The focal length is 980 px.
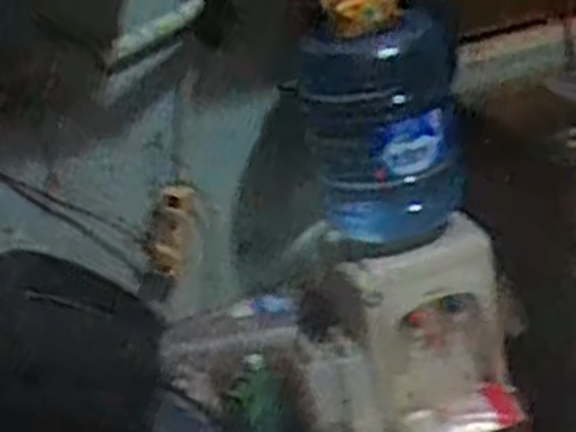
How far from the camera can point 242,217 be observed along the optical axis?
1.87m

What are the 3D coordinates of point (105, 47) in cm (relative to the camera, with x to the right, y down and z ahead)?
(-31.6, -29.3, 175.3)

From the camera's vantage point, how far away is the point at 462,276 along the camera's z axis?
1809 mm

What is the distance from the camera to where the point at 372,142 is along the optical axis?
1.66 metres

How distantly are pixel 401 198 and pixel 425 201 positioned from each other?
55 millimetres

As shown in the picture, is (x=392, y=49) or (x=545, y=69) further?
(x=545, y=69)

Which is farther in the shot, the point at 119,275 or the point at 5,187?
the point at 119,275

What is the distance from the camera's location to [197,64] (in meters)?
1.76

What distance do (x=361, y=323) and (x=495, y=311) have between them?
269 millimetres

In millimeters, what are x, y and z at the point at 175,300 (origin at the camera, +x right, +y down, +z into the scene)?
(-228, 173, 2013)

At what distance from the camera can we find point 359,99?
5.396 ft

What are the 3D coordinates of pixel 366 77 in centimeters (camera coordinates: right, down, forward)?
(13.3, -23.4, 166.3)

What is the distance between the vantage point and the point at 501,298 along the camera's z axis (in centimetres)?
183.1

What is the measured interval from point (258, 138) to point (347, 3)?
281mm

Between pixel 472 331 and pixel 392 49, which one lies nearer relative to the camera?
pixel 392 49

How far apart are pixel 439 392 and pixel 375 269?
10.96 inches

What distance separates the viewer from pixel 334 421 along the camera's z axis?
1.77 meters

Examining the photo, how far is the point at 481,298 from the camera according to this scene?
182.4 cm

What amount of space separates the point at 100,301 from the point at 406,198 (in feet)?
2.25

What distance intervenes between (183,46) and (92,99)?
0.20 m

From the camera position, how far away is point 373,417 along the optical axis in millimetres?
1784
